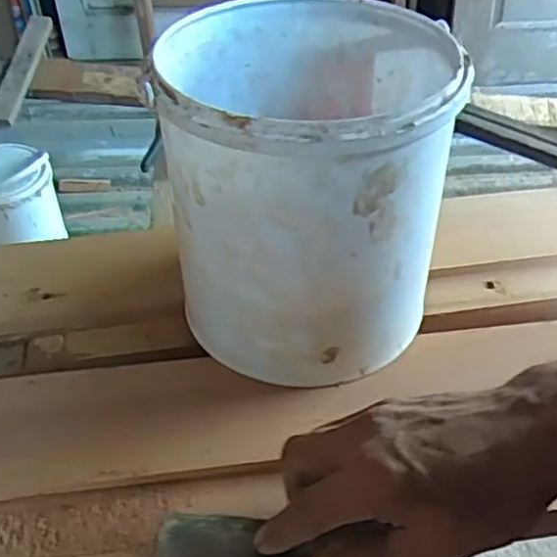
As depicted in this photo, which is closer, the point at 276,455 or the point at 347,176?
the point at 347,176

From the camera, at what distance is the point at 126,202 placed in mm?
1614

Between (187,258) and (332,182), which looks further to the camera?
(187,258)

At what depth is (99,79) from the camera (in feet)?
5.902

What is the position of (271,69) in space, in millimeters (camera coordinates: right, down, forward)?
(-5, -148, 473)

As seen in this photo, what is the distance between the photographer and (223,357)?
1.469ft

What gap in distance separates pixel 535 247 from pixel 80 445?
1.235ft

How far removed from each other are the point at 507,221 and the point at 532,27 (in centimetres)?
237.4

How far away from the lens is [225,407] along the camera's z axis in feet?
1.399

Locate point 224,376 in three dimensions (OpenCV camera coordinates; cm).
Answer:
(-3.5, 6.4, 44.6)

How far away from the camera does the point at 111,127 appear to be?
1.747 meters

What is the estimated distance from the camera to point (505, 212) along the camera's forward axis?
1.892 feet

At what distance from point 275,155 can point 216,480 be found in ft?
0.652

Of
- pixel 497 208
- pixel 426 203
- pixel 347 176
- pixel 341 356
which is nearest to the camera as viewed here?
pixel 347 176

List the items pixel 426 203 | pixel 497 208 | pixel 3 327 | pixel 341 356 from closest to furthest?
1. pixel 426 203
2. pixel 341 356
3. pixel 3 327
4. pixel 497 208

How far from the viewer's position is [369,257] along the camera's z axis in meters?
0.374

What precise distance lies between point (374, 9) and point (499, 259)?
0.725ft

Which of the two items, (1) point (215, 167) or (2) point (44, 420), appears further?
(2) point (44, 420)

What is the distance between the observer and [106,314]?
19.52 inches

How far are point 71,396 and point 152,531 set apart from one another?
0.106 m

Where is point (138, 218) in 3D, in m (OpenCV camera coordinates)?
(-0.332, -0.142, 1.611)

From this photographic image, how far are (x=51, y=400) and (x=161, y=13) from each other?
7.936ft

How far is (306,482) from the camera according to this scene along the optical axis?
0.339m
